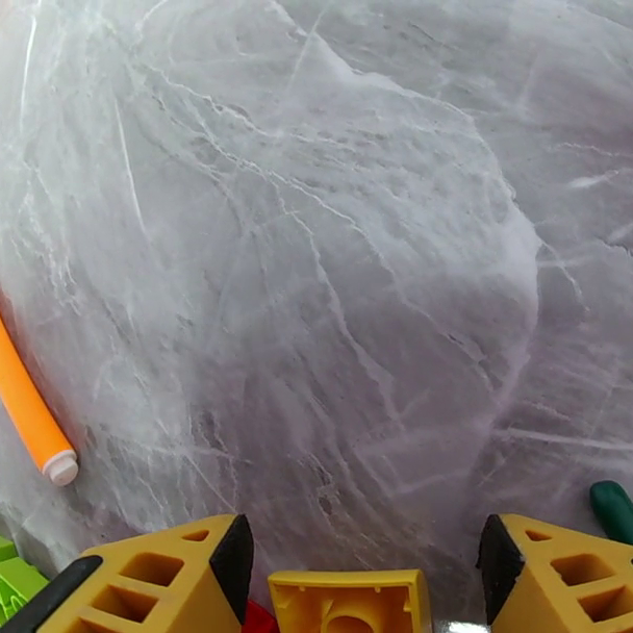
What's the distance between the gripper's fingertips and the yellow lego located at <347, 602> (centimetres)? Number only.

1.7

